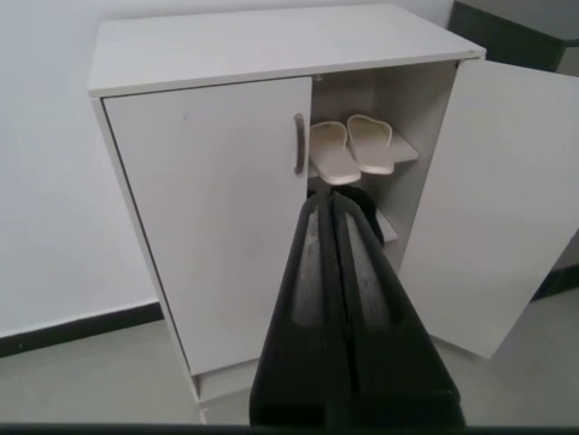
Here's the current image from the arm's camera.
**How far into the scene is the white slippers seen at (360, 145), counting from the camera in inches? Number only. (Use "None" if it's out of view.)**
27.7

